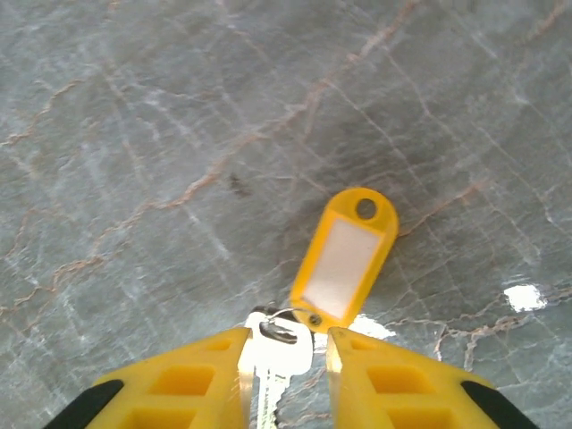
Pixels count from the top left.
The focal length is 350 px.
- the key tag @ [358, 227] left-right relation to gripper: right
- the small key gripper-relative location: 0.3 cm to the left / 1.9 cm down / 1.8 cm forward
- viewer distance to the key tag @ [358, 227]: 10.2 cm
